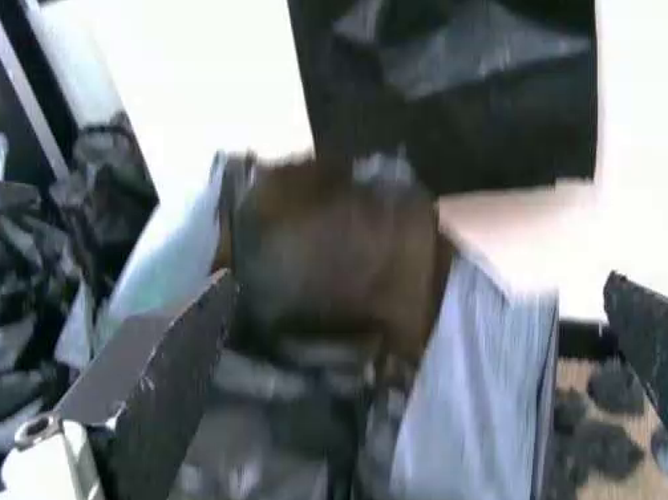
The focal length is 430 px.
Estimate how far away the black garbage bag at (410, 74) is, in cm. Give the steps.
Real size ≈ 32.5 cm
Opposite edges: (302, 74), (595, 74)
Apparent size = 595 - 302 = 293 px
Distance from the camera = focal length * real size / apparent size = 430 * 32.5 / 293 = 47.7 cm
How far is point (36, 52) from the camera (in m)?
1.039
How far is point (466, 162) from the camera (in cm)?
50.4
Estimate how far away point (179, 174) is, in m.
0.788
